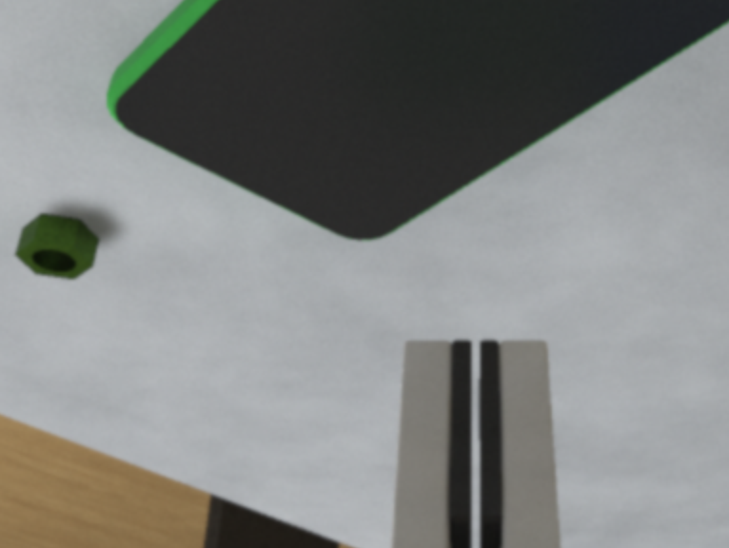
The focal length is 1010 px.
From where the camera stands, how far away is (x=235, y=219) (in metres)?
0.26

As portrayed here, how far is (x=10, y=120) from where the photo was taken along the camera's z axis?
0.747 ft

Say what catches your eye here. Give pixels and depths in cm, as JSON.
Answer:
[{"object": "nut", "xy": [59, 236], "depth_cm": 25.4}]

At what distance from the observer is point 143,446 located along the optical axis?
1.252ft

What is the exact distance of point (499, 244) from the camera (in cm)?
25.9

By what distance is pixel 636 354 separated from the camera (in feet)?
1.01

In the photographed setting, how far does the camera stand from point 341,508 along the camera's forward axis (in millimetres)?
433
